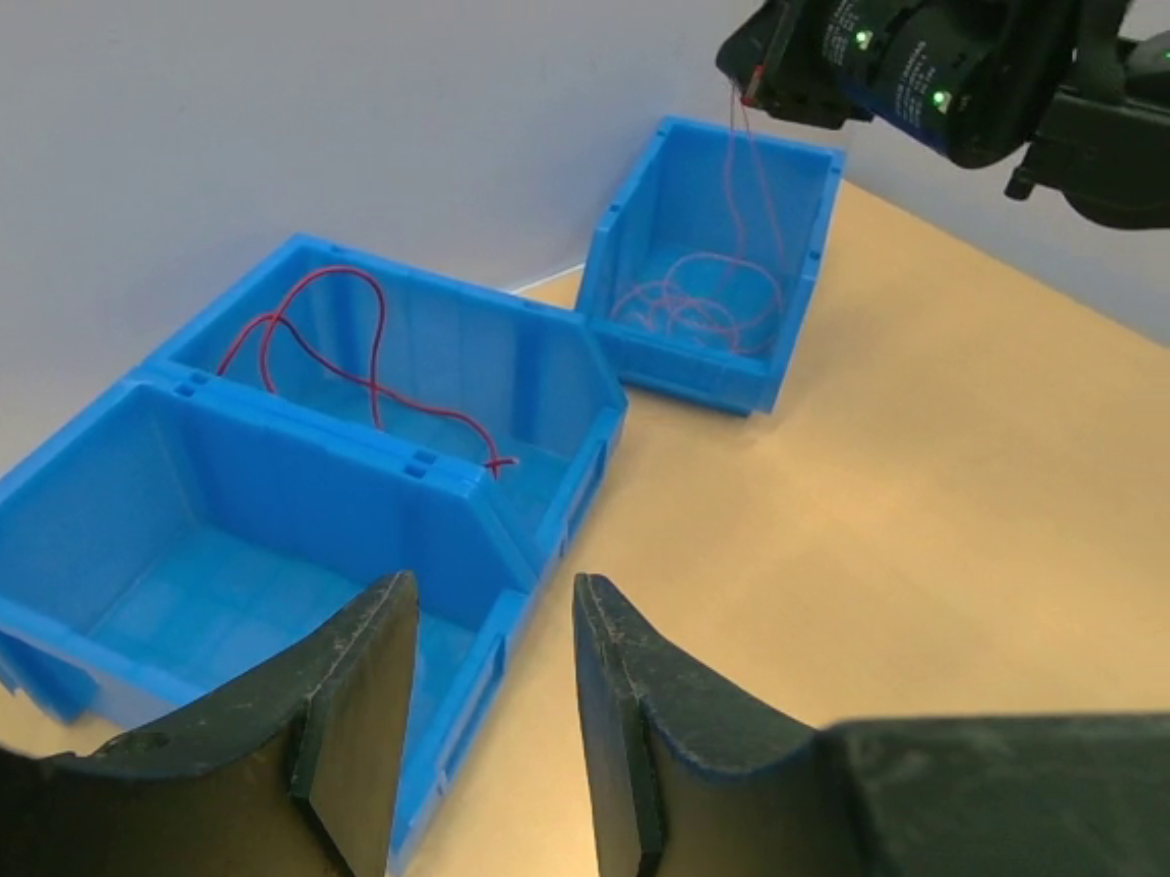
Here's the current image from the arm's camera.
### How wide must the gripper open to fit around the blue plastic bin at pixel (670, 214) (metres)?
0.149

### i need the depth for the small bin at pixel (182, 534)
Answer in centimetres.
48.1

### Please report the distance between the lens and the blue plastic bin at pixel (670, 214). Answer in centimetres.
70.2

